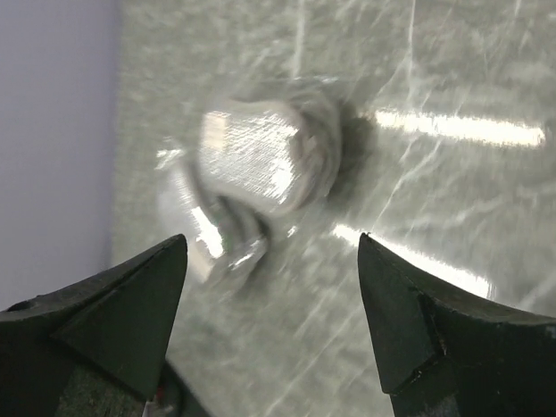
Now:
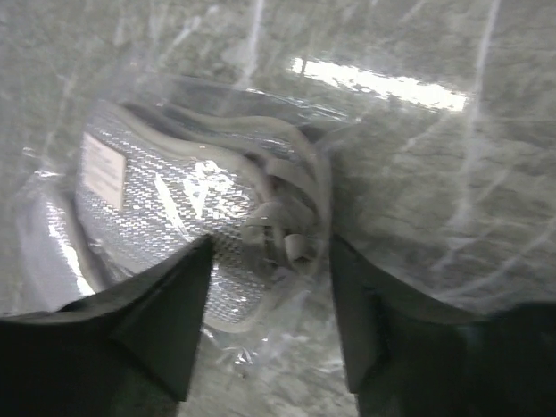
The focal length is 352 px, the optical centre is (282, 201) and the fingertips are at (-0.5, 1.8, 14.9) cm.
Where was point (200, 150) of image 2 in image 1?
[268, 104]
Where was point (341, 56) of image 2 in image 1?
[343, 52]
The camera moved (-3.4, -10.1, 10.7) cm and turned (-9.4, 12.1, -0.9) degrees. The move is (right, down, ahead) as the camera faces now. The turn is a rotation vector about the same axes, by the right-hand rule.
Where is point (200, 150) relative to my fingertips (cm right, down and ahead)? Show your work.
Same point in image 1: (268, 104)
Lens distortion: small
Corrected for the turn = (268, 104) rotated by (9.4, -12.1, 0.9) degrees = (190, 33)
Disparity in y = 33 − 150 = -117 px
Pixels from centre = 33 − 201 = -168 px
Depth = (focal length × move down − pixels from centre × move ahead) ÷ disparity = (352 × (-10.1) − (-168) × 10.7) ÷ (-117) = (-3555.2 − (-1797.6)) ÷ (-117) = -1757.6 ÷ (-117) = 15.0 cm
Right of the camera = (x − centre x) × depth ÷ focal length = (200 − 282) × 15.0 ÷ 352 = -3.5 cm
Down from the camera = (y − centre y) × depth ÷ focal length = (150 − 201) × 15.0 ÷ 352 = -2.2 cm
From the fingertips = (right, down, depth) − fingertips = (-3.5, -2.2, 15.0) − (-0.5, 1.8, 14.9) = (-3.0, -4.0, 0.1) cm
Is that point where the fingertips would close? no
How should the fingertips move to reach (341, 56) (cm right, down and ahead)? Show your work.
Same point in image 1: (343, 52)
Lens distortion: small
Corrected for the turn = (343, 52) rotated by (9.4, -12.1, 0.9) degrees = (273, -18)
Disparity in y = -18 − 56 = -74 px
Pixels from centre = -18 − 201 = -219 px
Depth = (focal length × move down − pixels from centre × move ahead) ÷ disparity = (352 × (-10.1) − (-219) × 10.7) ÷ (-74) = (-3555.2 − (-2343.3)) ÷ (-74) = -1211.9 ÷ (-74) = 16.4 cm
Right of the camera = (x − centre x) × depth ÷ focal length = (341 − 282) × 16.4 ÷ 352 = 2.7 cm
Down from the camera = (y − centre y) × depth ÷ focal length = (56 − 201) × 16.4 ÷ 352 = -6.8 cm
From the fingertips = (right, down, depth) − fingertips = (2.7, -6.8, 16.4) − (-0.5, 1.8, 14.9) = (3.2, -8.6, 1.5) cm
Is that point where the fingertips would close? no
